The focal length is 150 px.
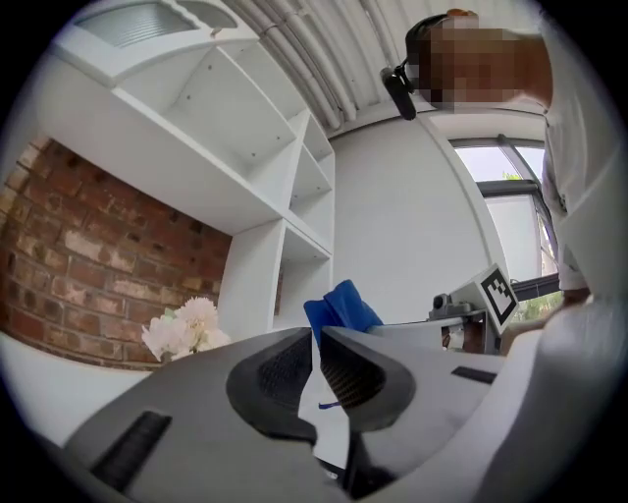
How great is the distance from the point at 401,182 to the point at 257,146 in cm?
89.5

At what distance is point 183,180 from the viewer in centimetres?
22.1

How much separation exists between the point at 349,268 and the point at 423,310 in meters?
0.448

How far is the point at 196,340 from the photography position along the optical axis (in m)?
0.141

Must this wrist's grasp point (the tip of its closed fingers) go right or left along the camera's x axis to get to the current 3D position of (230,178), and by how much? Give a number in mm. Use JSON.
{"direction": "left", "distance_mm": 160}

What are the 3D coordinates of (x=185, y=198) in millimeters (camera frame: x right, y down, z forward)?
(-305, -126, 276)

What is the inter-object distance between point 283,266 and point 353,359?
61.3cm

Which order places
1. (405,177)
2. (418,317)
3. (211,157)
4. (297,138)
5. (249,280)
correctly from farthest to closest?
(405,177) > (418,317) > (297,138) > (249,280) > (211,157)

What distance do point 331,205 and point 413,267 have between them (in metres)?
0.525

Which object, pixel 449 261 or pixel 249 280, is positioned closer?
pixel 249 280

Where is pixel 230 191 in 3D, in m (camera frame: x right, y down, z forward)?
(-0.169, -0.122, 0.261)

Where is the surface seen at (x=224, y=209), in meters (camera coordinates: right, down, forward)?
(-0.220, -0.103, 0.321)

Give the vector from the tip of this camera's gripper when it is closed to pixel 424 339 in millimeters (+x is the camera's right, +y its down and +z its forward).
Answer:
(91, 25, -6)

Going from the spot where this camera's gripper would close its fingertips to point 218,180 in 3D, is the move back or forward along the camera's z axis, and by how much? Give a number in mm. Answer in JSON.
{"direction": "forward", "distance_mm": 122}

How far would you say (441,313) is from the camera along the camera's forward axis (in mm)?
149

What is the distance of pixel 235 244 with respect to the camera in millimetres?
426

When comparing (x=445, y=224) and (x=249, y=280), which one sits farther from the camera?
(x=445, y=224)

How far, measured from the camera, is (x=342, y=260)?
88.4 cm

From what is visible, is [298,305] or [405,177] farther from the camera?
[405,177]

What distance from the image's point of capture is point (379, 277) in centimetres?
75.1

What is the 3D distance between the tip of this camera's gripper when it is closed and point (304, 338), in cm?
2.3

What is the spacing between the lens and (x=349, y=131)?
4.357 ft

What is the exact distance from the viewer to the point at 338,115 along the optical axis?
1139 mm

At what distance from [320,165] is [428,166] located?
763 mm

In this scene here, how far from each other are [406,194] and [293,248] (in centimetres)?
81.6

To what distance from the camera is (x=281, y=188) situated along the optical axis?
375 mm

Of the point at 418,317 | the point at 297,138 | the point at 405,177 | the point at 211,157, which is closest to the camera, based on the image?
the point at 211,157
